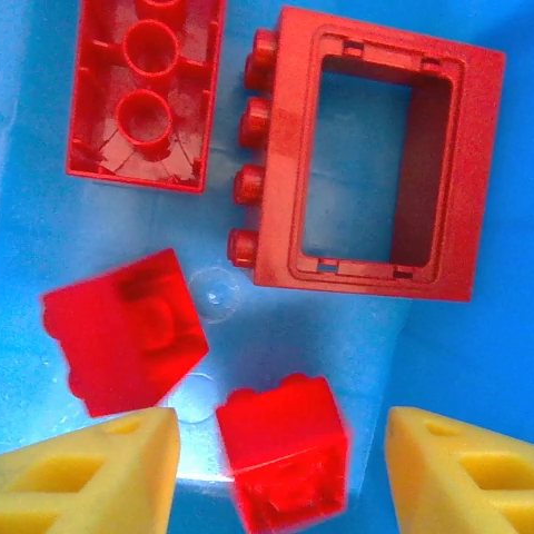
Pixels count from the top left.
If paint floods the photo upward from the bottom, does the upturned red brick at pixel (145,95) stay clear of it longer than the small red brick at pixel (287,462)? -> yes
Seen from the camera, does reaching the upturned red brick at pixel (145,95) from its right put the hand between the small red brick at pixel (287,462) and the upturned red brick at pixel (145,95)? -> yes
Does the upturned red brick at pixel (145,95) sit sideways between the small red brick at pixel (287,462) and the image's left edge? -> yes
